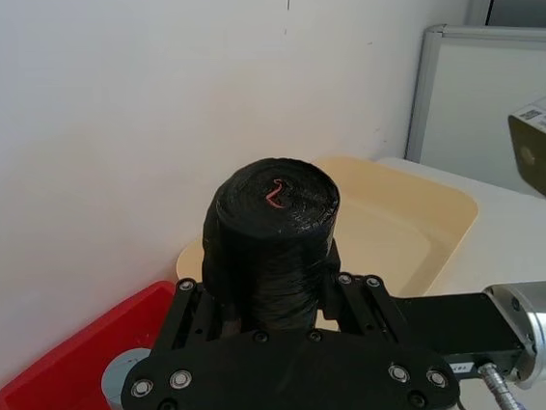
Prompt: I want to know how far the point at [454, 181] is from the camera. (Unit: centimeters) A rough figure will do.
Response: 71 centimeters

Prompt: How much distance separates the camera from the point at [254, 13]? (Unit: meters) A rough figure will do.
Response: 0.42 meters

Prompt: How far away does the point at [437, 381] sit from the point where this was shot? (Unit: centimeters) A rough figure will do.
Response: 10 centimeters

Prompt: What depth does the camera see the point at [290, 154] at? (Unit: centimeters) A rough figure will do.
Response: 56 centimeters

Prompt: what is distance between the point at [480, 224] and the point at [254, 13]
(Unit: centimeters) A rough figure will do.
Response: 46 centimeters

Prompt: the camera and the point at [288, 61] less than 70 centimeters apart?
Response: Yes

